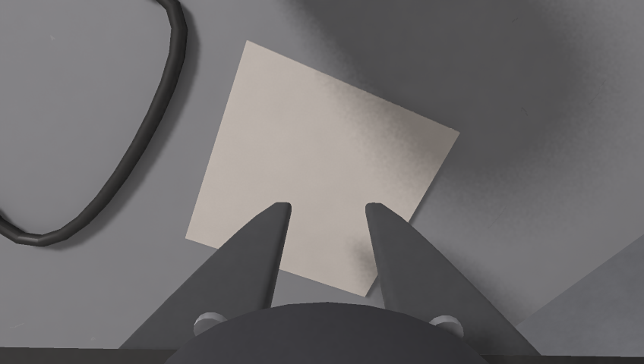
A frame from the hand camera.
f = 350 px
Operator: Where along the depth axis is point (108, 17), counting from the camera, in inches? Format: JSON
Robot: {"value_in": 5.7}
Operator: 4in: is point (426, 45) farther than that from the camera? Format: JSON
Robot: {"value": true}
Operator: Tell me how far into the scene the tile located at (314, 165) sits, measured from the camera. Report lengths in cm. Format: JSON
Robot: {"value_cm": 16.7}
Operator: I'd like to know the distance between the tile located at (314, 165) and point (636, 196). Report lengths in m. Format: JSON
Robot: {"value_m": 0.166}
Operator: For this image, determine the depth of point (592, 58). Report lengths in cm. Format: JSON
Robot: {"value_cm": 15.3}
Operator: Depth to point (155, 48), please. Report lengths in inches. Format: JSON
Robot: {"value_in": 5.9}
